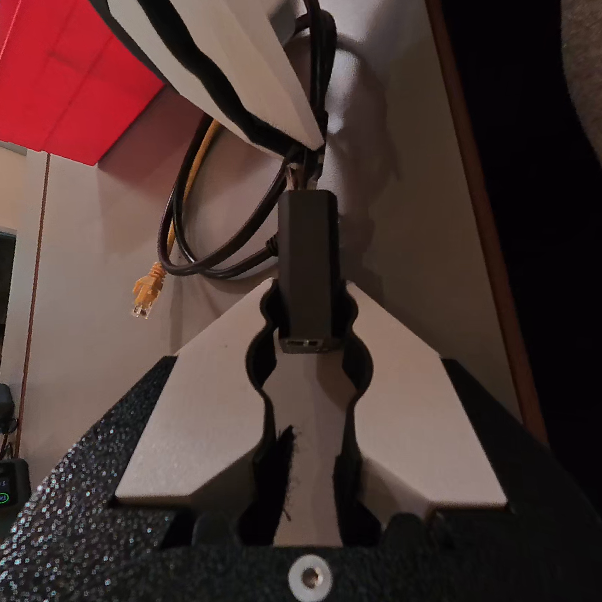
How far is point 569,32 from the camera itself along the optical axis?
0.477 ft

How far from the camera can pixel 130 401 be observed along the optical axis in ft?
0.266

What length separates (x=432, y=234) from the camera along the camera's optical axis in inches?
5.53

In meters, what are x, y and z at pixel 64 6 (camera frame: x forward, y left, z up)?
(0.265, 0.159, 0.196)

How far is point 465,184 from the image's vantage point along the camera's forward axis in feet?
0.445

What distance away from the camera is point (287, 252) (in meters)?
0.122

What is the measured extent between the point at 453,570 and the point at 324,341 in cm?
7.7

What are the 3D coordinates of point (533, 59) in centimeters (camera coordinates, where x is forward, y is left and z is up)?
(16.0, -9.8, 10.0)

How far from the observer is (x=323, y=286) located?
0.119m

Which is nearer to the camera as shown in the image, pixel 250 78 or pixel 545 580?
pixel 545 580

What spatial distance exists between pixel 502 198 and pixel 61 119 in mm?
390

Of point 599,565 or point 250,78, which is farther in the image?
point 250,78

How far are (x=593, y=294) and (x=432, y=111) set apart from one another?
95 millimetres

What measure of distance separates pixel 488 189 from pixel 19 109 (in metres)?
0.396

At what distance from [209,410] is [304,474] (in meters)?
0.101

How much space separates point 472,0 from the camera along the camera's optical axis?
0.180m

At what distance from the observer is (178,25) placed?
0.480 feet

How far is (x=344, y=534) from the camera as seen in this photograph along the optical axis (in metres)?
0.141

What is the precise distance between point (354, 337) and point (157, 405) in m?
0.052

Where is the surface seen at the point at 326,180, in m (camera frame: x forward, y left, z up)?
(0.184, -0.012, 0.057)
